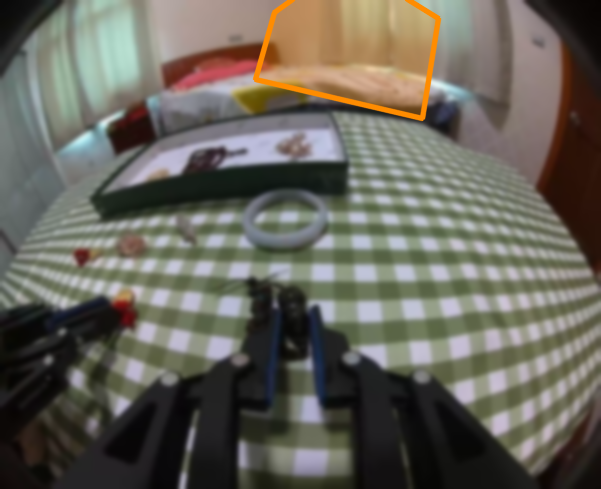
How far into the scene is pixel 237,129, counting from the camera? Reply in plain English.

Relative to the camera, pixel 237,129 sits at a depth of 342mm.

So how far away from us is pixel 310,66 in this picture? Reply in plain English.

By my estimate, pixel 310,66 is 1680mm from the camera.

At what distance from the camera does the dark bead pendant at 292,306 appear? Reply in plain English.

From the lens, the dark bead pendant at 292,306 is about 118mm away.

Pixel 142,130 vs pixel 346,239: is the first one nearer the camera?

No.

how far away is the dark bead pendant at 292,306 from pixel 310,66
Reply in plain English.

The distance from pixel 310,66 to the dark bead pendant at 292,306 is 2486mm.

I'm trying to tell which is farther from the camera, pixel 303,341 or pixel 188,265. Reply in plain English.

Of the pair pixel 303,341 and pixel 188,265, the one farther out is pixel 188,265.

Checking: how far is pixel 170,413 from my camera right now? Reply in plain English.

From where the picture was taken, pixel 170,413 is about 50mm away.

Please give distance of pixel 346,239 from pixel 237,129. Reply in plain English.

Pixel 346,239 and pixel 237,129 sit about 302mm from each other.

